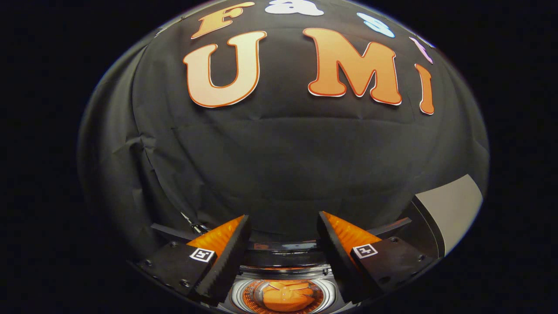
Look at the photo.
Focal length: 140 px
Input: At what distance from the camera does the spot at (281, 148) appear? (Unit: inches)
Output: 19.8 inches
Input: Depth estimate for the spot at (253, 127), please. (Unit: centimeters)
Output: 47.0 centimeters
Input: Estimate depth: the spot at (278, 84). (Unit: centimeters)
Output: 38.2 centimeters
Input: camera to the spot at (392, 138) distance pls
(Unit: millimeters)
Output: 438 millimeters
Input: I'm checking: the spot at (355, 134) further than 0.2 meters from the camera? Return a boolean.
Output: True
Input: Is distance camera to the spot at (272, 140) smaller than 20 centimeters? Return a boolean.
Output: False
